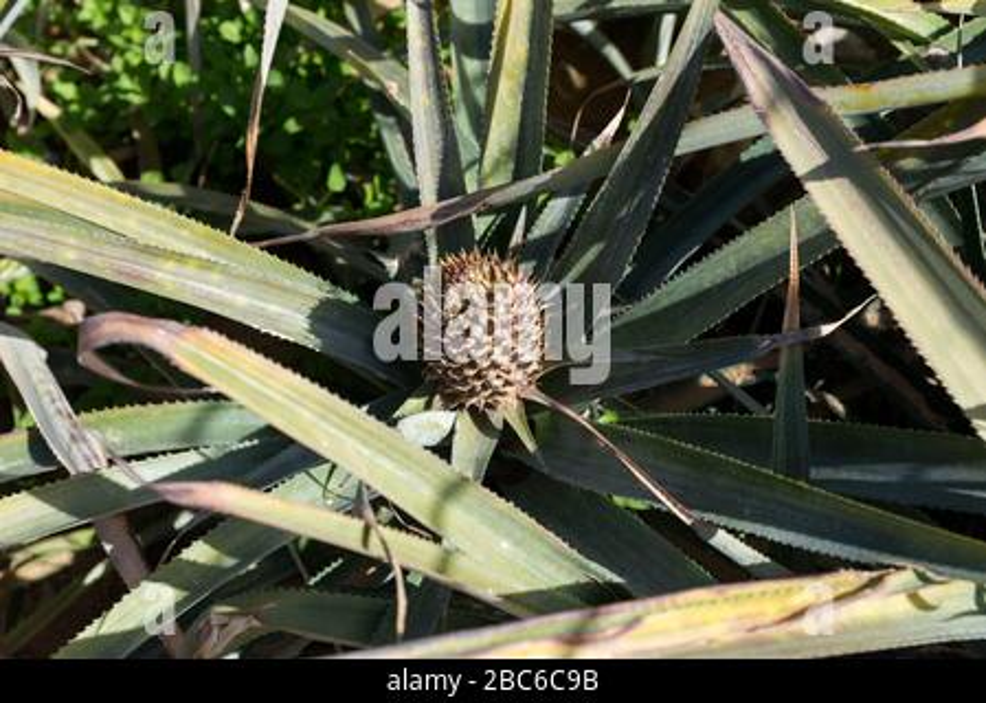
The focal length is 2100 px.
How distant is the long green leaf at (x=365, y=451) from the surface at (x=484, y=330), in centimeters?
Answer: Roughly 18.7 cm.
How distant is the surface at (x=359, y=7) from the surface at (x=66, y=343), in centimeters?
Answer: Roughly 41.3 cm.
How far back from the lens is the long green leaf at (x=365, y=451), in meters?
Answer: I'd say 1.301 m.
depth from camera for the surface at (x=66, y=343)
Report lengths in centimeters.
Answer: 192.6 cm from the camera.
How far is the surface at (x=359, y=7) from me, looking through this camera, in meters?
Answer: Close to 1.822 m.
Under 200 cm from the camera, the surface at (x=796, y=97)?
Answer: Yes.
